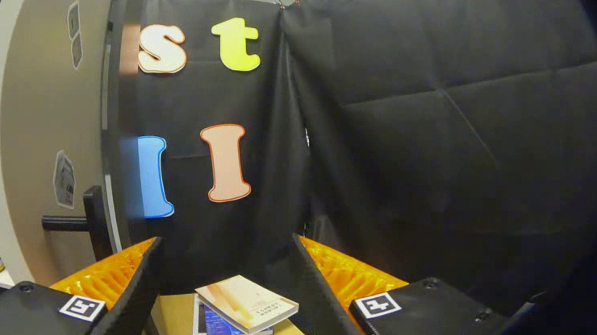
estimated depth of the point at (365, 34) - 65.7 cm.
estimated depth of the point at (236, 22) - 87.2 cm.
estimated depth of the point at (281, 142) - 94.4 cm.
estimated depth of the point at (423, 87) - 55.9 cm.
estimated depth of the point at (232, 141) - 83.9 cm.
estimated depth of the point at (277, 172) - 93.9 cm.
